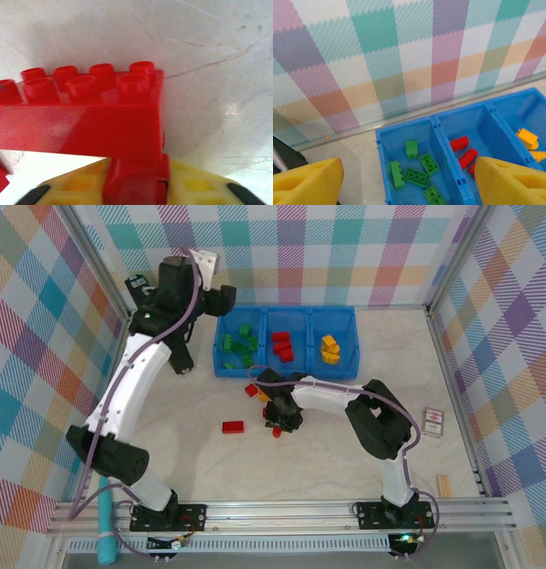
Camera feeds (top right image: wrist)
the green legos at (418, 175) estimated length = 6 cm
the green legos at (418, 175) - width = 3 cm
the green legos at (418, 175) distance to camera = 43 cm
